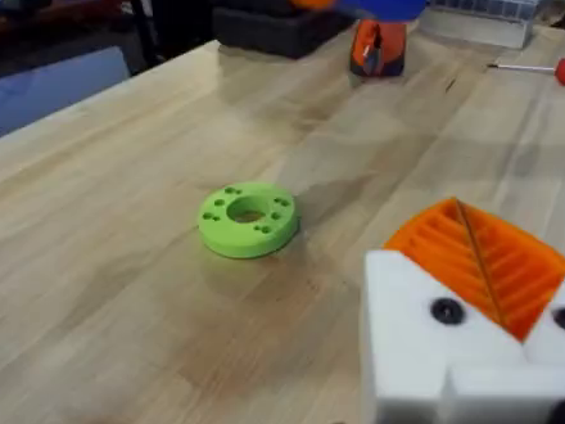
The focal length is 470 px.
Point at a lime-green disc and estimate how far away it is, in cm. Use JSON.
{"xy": [249, 219], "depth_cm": 43.6}
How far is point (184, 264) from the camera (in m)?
0.395
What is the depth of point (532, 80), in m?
0.691
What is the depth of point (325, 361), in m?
0.324
